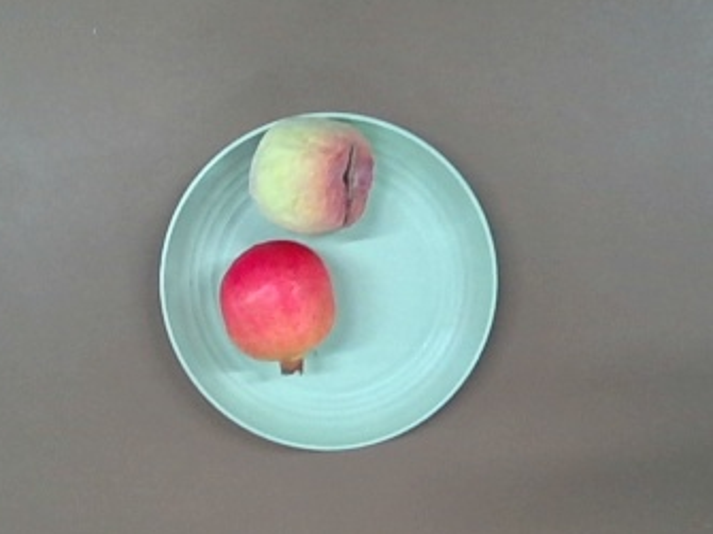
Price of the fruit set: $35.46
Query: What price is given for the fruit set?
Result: The fruit set is priced at $35.46.
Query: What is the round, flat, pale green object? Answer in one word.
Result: Plate
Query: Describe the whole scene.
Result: A pale green round plate sits on a plain brownish-grey surface, seen from above. On it are a red pomegranate and a yellowish peach with a reddish side, and the rest of the plate is empty.
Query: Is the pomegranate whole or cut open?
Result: Whole and uncut
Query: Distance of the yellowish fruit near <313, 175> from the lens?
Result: Looks like 498 millimeters.
